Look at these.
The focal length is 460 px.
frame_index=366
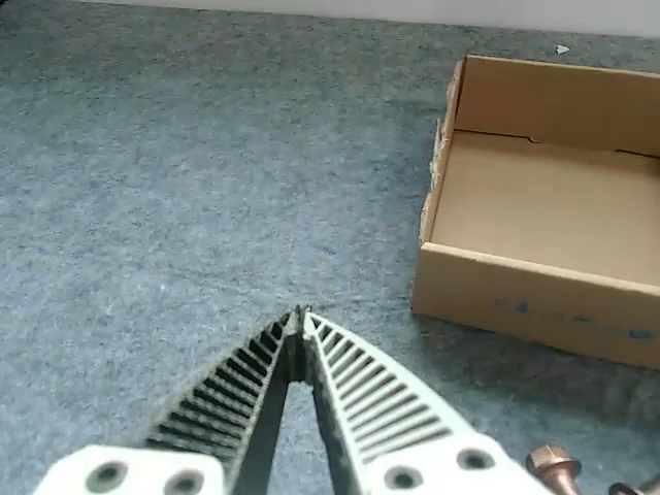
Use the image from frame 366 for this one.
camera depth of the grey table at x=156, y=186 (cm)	29.5
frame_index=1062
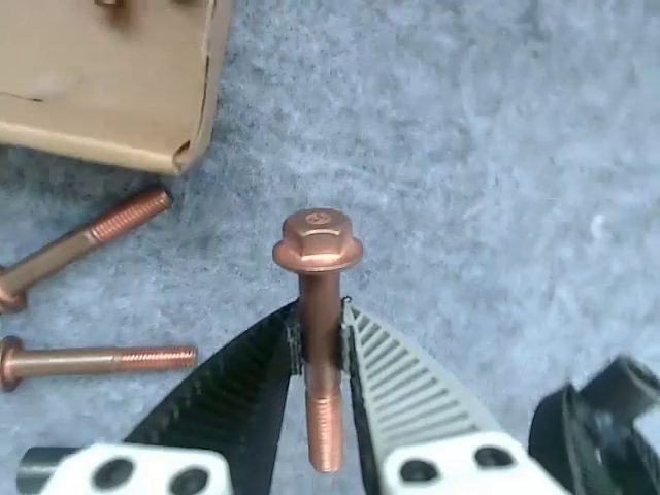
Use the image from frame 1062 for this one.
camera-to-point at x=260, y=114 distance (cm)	16.1
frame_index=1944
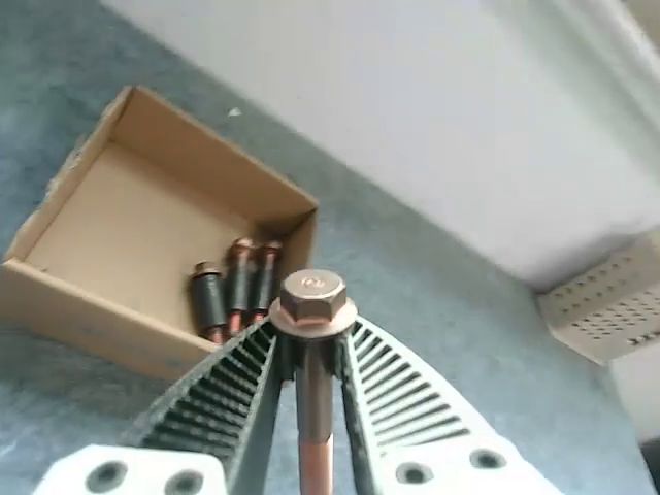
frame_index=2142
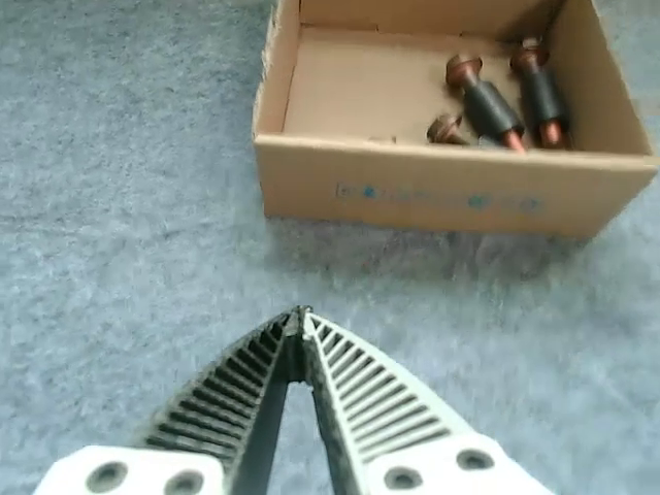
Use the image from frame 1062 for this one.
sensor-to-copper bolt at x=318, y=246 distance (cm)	11.1
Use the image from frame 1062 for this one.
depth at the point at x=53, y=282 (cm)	17.0
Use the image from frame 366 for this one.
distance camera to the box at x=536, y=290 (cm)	18.3
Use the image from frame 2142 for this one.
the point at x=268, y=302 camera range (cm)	19.1
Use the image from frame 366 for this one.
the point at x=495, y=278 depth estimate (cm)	18.6
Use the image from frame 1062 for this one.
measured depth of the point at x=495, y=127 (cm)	17.2
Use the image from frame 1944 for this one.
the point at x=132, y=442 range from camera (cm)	8.1
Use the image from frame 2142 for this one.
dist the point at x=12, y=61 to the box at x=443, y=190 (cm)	25.7
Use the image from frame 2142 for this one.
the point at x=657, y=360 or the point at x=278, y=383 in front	point at x=278, y=383
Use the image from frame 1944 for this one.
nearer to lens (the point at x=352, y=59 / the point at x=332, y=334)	point at x=332, y=334
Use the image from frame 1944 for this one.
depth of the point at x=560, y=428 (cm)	54.0
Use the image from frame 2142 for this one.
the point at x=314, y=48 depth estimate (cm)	27.5
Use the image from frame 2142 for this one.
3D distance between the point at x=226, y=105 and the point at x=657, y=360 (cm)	23.2
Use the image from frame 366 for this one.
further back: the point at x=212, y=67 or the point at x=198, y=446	point at x=212, y=67
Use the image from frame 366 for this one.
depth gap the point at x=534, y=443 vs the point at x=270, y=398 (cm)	8.6
